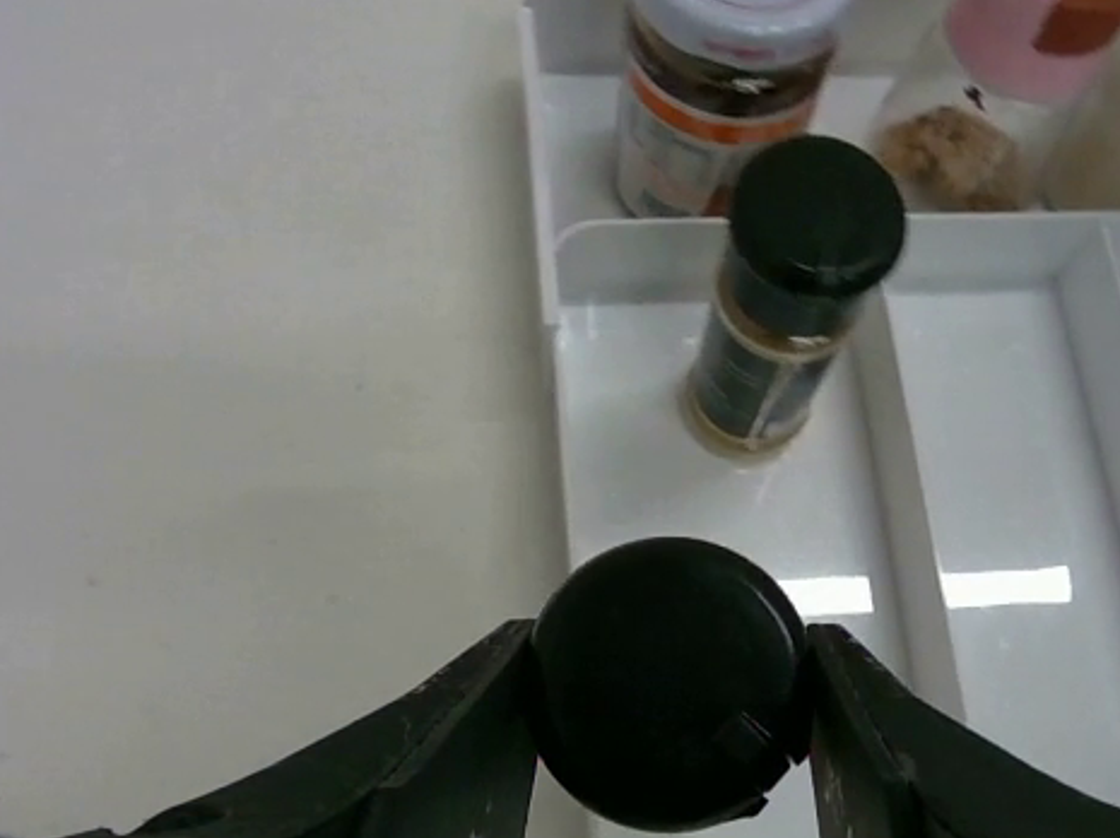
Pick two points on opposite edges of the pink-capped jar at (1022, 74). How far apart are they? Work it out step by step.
Actual span ≈ 4.6 cm
Edge pixels: (931, 27), (1072, 101)
Span in pixels = sqrt((1072 - 931)^2 + (101 - 27)^2) = 159 px
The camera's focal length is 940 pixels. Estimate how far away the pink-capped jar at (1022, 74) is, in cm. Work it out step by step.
Distance from the camera = focal length * actual span / span in pixels = 940 * 4.6 / 159 = 27.2 cm
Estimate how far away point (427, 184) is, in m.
0.322
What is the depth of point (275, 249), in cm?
30.7
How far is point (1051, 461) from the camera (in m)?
0.315
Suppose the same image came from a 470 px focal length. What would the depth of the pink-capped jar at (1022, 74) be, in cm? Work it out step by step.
Distance from the camera = focal length * actual span / span in pixels = 470 * 4.6 / 159 = 13.6 cm
